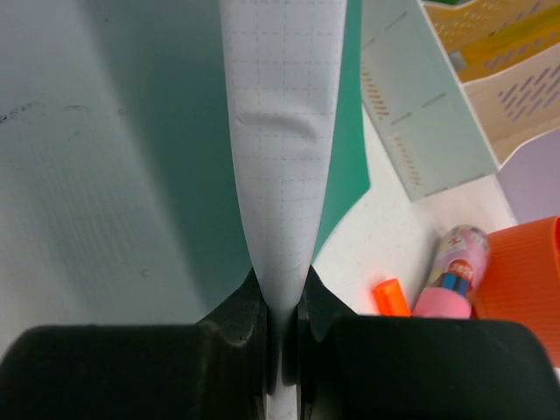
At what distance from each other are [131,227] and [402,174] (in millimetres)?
269

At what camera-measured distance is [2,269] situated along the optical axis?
142 mm

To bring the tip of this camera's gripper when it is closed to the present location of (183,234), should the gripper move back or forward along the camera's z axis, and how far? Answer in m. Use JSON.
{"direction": "forward", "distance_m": 0.047}

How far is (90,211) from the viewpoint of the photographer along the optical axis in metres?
0.169

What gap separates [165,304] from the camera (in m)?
0.178

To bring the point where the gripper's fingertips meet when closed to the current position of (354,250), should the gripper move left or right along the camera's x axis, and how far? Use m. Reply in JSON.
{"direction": "right", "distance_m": 0.060}

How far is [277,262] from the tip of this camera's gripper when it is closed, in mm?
58

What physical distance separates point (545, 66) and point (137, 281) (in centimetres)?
54.2

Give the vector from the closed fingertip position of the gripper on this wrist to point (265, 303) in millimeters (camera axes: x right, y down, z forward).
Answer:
(-3, 3, -50)

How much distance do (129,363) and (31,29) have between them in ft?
0.708

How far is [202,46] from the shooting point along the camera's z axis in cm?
24.5

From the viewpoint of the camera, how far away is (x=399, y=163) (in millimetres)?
349

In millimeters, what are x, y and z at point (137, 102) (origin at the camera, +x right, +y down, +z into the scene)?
(-87, -65, 202)

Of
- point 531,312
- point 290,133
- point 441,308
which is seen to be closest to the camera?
point 290,133

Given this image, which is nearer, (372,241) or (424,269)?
(372,241)

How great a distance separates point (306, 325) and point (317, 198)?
0.099ft

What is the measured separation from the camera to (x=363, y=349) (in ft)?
0.117

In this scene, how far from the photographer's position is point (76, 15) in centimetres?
19.4

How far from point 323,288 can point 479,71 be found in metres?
0.295

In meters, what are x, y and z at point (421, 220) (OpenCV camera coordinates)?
(0.144, 0.009, 0.362)

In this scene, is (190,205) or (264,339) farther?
(190,205)

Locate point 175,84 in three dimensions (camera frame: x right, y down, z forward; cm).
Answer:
(-7.1, -8.3, 22.2)

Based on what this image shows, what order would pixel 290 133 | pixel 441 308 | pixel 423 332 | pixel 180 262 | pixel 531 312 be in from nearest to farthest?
pixel 423 332, pixel 290 133, pixel 180 262, pixel 441 308, pixel 531 312

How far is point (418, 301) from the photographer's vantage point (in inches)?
11.71

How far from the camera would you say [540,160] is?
1.636 feet

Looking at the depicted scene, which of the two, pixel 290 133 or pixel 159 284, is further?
pixel 159 284

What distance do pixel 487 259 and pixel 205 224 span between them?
0.919ft
